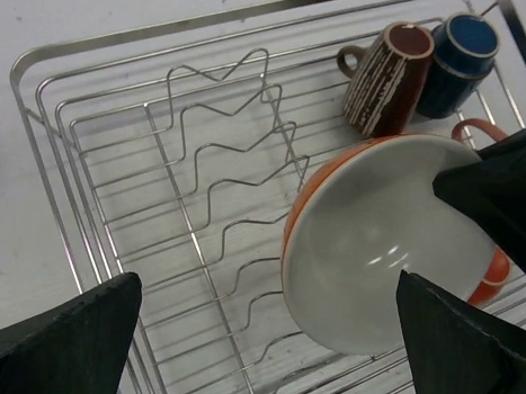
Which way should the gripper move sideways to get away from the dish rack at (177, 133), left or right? Right
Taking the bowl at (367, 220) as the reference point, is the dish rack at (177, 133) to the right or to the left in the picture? Left
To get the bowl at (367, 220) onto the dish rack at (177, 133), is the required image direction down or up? Up
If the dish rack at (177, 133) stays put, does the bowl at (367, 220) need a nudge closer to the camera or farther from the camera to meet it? Farther
